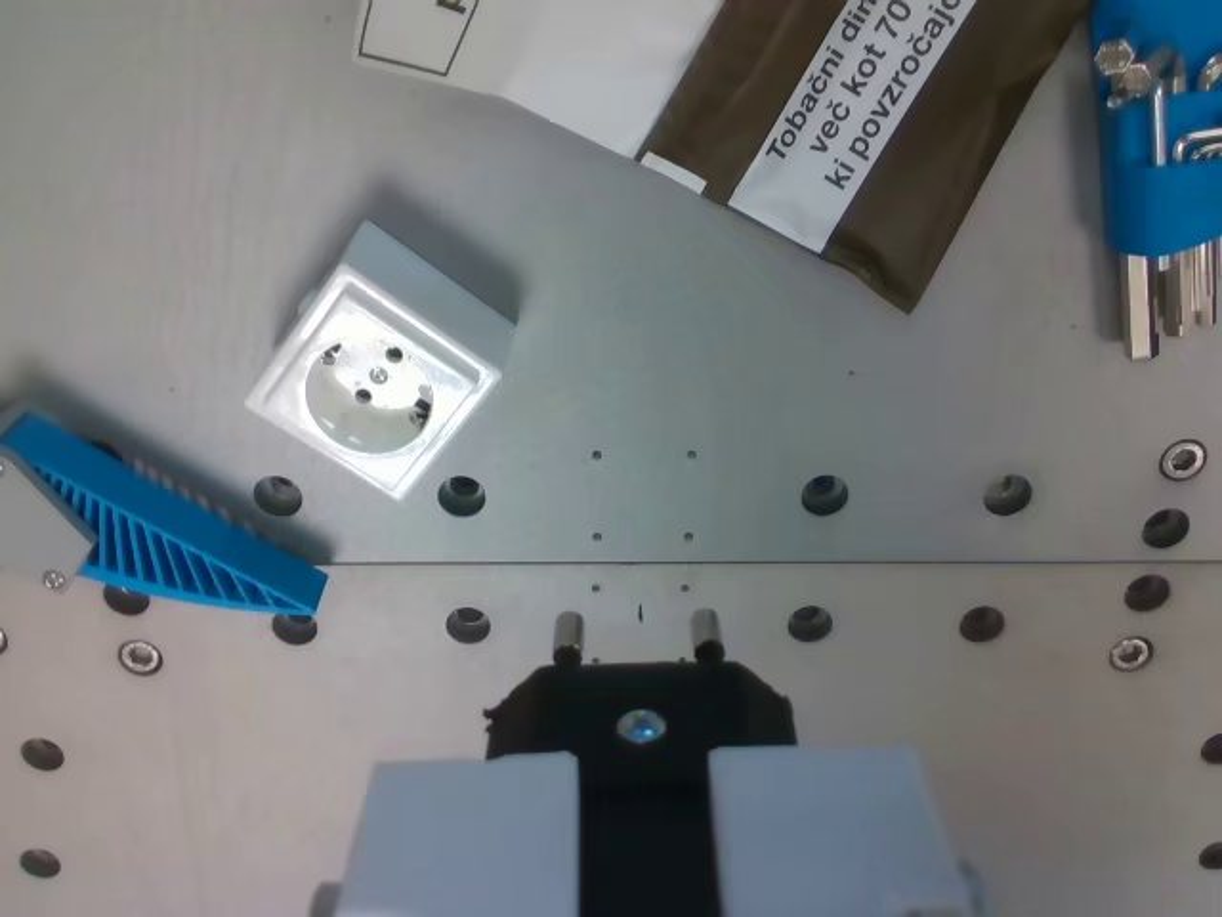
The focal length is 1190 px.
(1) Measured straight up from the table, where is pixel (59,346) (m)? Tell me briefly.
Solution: It's 0.000 m up.
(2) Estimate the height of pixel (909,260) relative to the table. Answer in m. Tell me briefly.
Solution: It's 0.023 m up.
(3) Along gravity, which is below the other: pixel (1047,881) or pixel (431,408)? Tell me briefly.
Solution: Pixel (1047,881) is lower.
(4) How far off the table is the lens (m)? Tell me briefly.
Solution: It's 0.389 m up.
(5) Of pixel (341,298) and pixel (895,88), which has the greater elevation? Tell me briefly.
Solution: Pixel (341,298) is higher.
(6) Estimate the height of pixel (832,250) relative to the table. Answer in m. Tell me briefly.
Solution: It's 0.015 m up.
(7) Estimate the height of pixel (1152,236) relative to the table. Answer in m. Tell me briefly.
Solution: Its height is 0.020 m.
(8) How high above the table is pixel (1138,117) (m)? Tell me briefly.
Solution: It's 0.019 m up.
